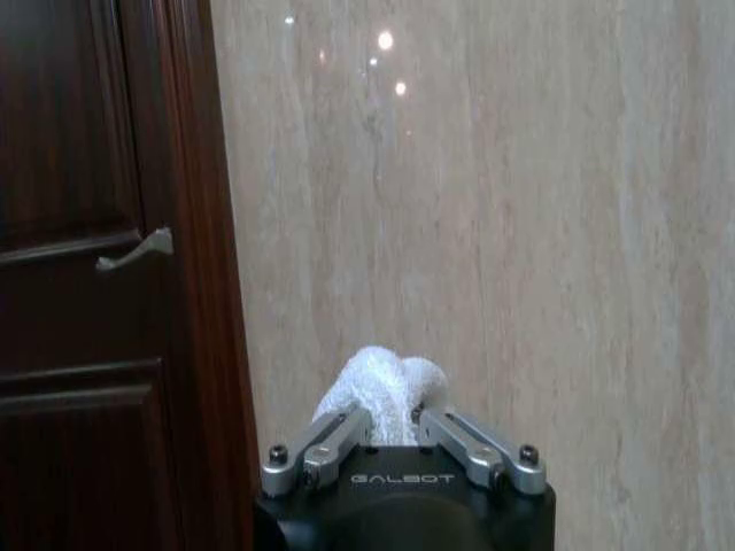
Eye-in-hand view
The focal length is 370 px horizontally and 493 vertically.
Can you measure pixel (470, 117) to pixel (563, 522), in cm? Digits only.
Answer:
30.3
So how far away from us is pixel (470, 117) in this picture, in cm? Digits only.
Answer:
34.3
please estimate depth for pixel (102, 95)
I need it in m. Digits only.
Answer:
0.509
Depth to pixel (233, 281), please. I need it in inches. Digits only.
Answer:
15.1
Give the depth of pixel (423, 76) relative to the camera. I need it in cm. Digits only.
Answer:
34.8
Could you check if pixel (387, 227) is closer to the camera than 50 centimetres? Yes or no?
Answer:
yes
